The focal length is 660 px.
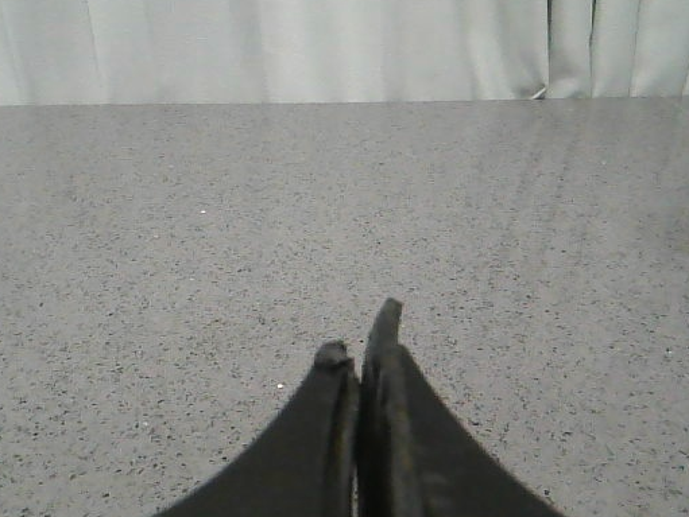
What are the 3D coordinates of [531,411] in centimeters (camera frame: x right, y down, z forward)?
(10.1, 8.2, 35.5)

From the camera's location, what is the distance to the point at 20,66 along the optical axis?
75.8cm

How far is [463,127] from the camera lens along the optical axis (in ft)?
2.383

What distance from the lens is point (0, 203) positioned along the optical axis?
1.869ft

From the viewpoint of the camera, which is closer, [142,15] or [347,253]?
[347,253]

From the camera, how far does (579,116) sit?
0.755 m

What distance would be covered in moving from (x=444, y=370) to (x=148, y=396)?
0.165 meters

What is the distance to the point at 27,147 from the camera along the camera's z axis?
0.675 m

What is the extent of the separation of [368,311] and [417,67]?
1.463 ft

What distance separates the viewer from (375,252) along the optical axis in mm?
498

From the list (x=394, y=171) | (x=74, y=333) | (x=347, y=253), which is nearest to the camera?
(x=74, y=333)

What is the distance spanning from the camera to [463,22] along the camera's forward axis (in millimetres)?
761

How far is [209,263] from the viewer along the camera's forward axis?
0.488 metres

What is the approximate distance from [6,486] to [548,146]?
1.832 feet

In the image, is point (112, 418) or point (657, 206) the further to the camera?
point (657, 206)

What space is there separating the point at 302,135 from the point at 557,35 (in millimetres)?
329

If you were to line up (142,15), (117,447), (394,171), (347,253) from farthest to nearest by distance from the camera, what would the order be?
(142,15) > (394,171) > (347,253) > (117,447)

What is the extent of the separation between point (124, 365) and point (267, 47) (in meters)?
0.485

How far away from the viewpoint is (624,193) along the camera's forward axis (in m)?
0.583

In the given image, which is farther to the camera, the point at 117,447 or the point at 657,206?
the point at 657,206

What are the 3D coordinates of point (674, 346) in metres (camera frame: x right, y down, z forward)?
(0.201, 0.054, 0.400)

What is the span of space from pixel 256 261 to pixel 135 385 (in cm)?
14.1

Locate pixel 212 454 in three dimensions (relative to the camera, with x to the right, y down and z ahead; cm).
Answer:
(-6.5, 9.7, 33.4)
